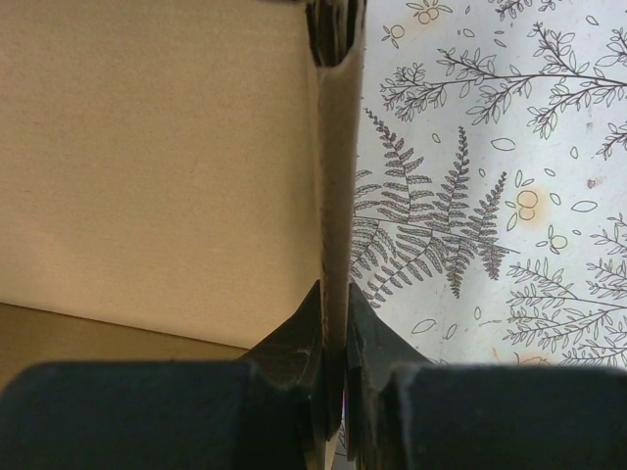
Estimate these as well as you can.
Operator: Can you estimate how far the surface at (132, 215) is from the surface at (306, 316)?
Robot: A string stretched from the surface at (306, 316) to the surface at (132, 215) would measure 0.100 metres.
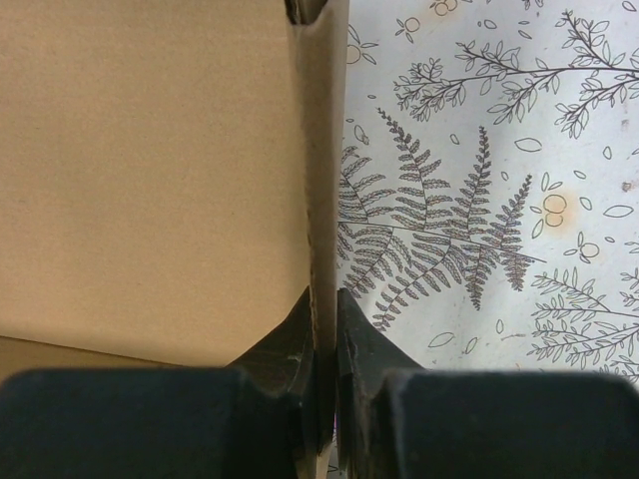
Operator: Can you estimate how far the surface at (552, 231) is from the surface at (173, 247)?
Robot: A string stretched from the surface at (173, 247) to the surface at (552, 231) would measure 0.155 metres.
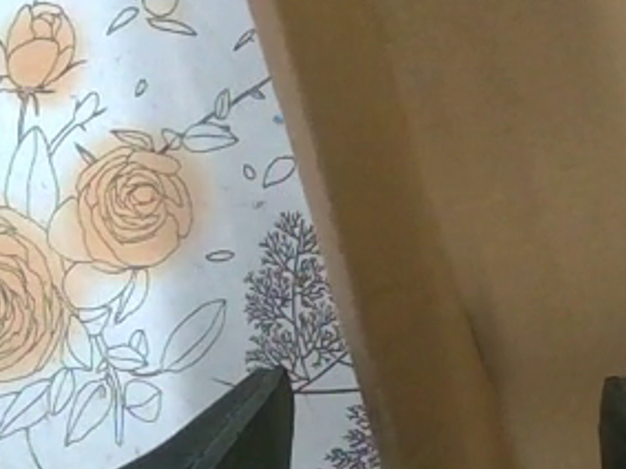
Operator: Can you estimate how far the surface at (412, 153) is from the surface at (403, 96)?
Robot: A string stretched from the surface at (403, 96) to the surface at (412, 153) would measure 0.012 metres.
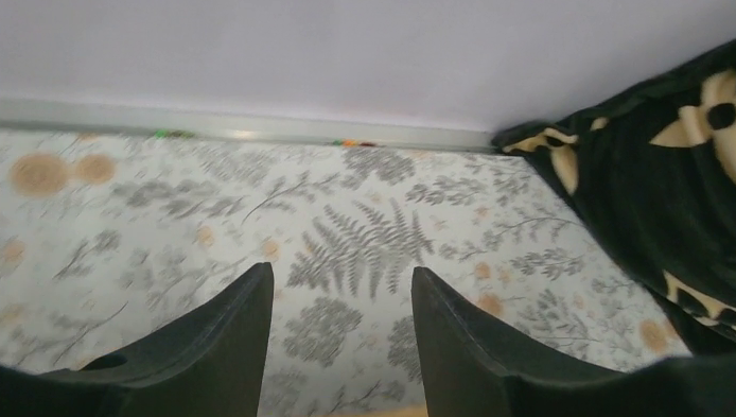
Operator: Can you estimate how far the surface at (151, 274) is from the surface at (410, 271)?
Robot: A string stretched from the surface at (410, 271) to the surface at (151, 274) would measure 0.235 metres.
